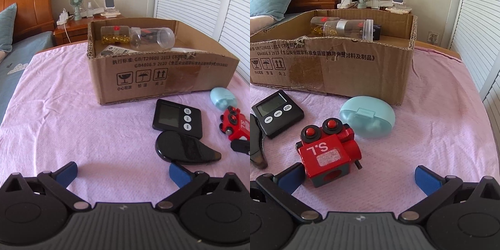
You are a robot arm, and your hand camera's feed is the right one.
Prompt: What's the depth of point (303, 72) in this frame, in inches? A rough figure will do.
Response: 8 inches

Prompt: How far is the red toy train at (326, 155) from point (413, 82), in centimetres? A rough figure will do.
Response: 19 centimetres

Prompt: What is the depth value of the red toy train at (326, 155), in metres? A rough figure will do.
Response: 0.13 metres

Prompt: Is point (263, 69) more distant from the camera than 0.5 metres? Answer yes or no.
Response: no

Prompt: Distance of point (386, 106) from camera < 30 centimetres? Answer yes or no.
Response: yes

